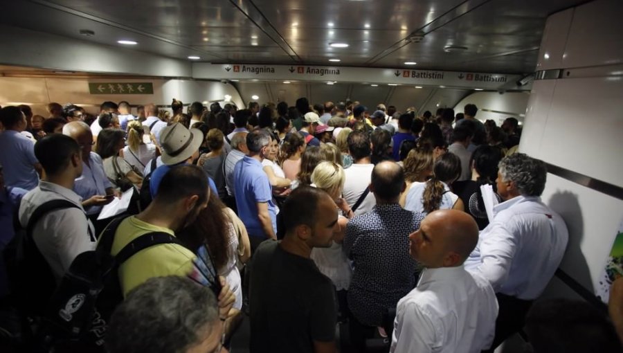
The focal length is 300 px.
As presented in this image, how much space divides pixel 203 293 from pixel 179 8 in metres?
2.77

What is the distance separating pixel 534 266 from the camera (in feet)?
6.73

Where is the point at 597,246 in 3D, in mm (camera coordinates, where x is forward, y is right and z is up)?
(1911, 1838, -451)

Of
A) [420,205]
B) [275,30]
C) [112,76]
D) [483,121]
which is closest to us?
[420,205]

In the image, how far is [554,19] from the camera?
2514 millimetres

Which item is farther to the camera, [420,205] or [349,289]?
[420,205]

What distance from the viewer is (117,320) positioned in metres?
0.78

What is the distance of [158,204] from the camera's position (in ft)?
4.82

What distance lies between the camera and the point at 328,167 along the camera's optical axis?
2.42m

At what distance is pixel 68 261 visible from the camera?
1685mm

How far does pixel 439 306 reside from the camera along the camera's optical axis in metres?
1.37

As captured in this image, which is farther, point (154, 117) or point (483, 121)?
point (483, 121)

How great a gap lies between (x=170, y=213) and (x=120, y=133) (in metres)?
2.57

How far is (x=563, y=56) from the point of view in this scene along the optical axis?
2330 mm

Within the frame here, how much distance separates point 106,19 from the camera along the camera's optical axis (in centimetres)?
319

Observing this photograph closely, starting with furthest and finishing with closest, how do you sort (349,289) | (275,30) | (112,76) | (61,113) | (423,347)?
(112,76), (61,113), (275,30), (349,289), (423,347)

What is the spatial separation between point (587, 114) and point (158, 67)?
25.4 ft

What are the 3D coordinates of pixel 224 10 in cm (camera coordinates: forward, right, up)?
(278, -81, 155)

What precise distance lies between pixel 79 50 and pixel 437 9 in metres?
5.31

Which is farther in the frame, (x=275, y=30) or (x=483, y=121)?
(x=483, y=121)

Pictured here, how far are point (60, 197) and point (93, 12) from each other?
214cm

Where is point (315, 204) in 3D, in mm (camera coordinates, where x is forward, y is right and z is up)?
(1519, 23, -143)

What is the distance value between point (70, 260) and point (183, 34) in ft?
11.7
